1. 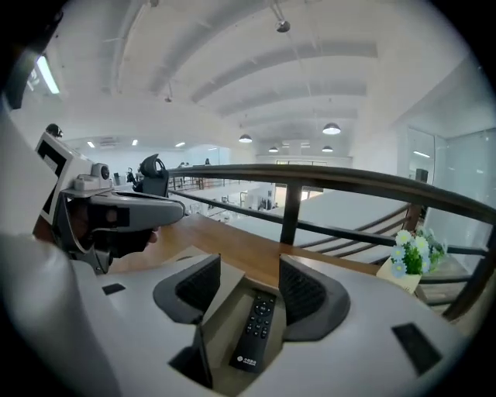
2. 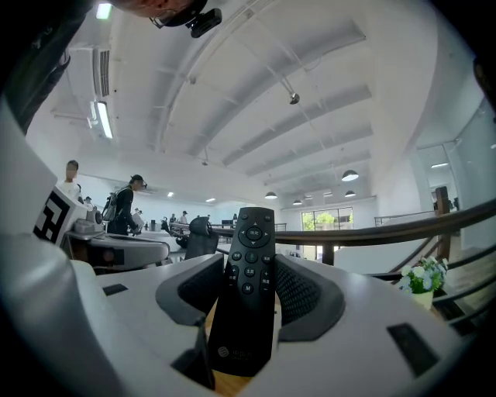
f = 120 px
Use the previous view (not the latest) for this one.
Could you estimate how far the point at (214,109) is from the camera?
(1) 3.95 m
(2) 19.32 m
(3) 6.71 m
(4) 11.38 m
1
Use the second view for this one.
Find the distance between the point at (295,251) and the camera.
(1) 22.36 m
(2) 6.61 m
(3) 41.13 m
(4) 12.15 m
2
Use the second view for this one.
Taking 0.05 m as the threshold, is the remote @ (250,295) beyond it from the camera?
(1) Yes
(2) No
1
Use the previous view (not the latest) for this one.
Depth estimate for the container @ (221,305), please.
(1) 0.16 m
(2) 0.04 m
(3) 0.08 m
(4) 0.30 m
1
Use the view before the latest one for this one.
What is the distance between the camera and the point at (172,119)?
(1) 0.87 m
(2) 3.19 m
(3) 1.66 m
2
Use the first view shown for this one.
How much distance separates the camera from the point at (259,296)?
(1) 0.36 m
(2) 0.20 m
2
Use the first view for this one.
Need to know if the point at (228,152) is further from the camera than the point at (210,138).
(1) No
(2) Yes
2
